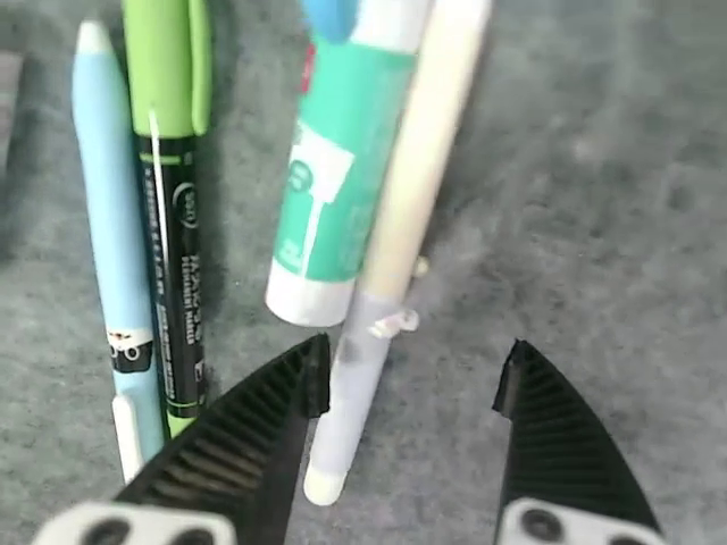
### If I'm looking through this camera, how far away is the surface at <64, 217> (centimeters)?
12.5 cm.

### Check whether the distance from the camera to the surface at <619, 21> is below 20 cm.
Yep.

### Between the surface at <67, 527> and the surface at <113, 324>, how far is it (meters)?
0.065 m.

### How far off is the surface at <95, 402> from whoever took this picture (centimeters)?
15.0 cm.

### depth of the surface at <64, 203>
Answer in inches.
4.9 in.

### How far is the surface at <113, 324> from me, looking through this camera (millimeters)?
128 mm.

